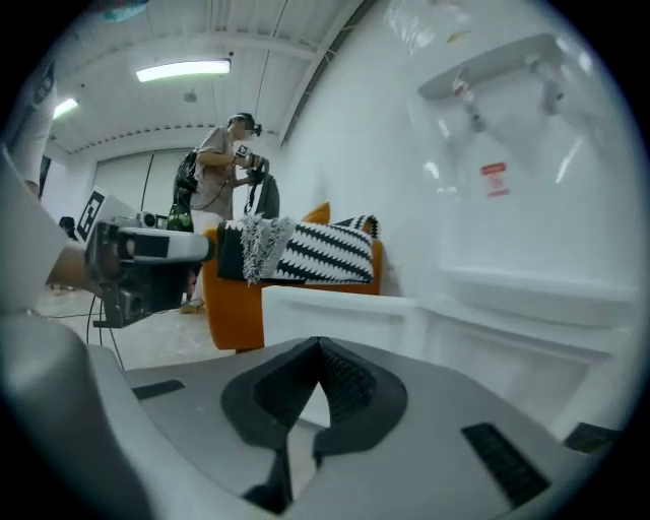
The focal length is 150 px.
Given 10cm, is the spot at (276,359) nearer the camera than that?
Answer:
Yes
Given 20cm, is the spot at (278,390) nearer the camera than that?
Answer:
Yes
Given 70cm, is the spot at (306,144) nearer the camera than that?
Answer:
No
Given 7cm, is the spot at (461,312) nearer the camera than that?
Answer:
No
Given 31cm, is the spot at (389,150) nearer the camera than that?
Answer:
No
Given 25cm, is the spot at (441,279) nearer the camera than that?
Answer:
Yes
